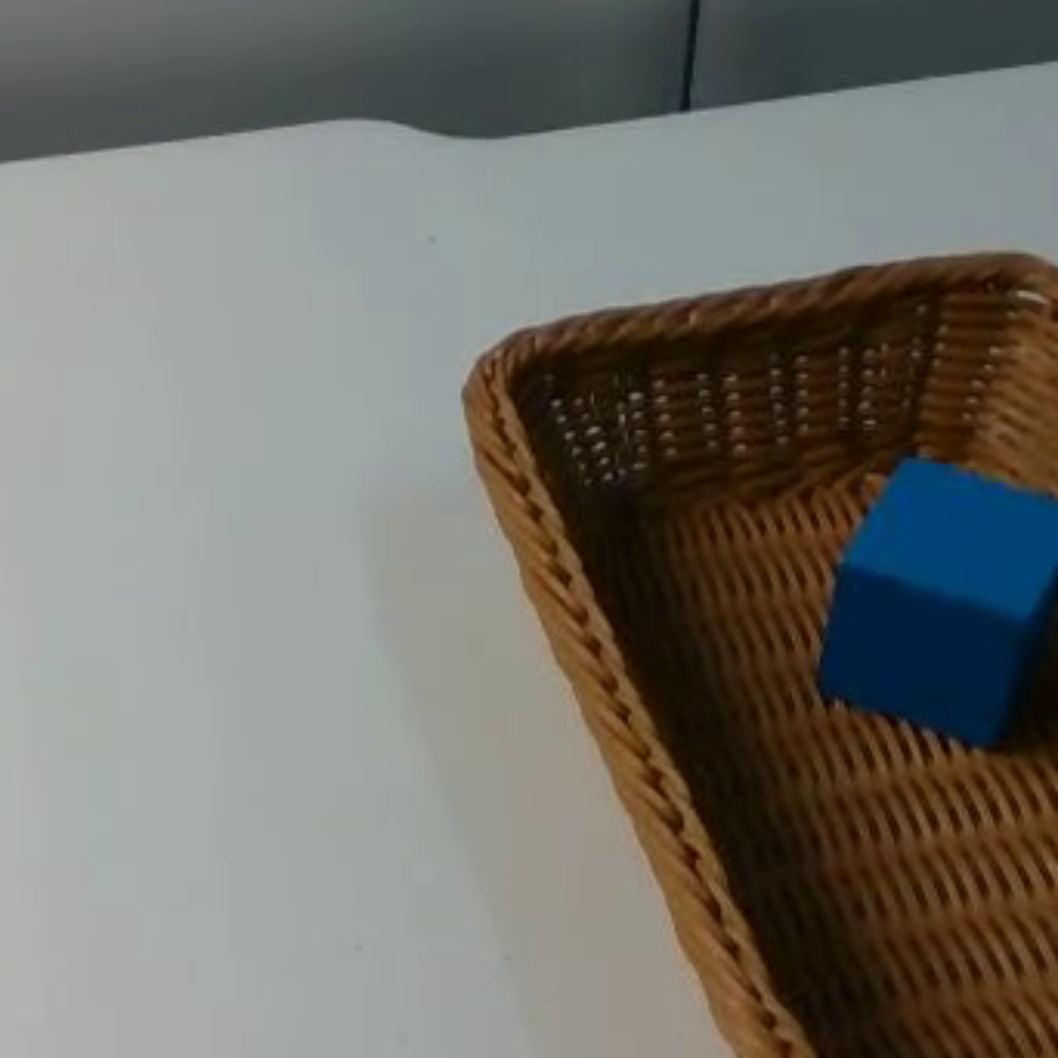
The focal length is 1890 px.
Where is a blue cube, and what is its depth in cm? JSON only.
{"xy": [945, 598], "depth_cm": 49.5}
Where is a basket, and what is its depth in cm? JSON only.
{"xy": [960, 747], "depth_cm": 52.9}
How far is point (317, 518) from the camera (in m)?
0.619
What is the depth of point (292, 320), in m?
0.697
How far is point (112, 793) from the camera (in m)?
0.539
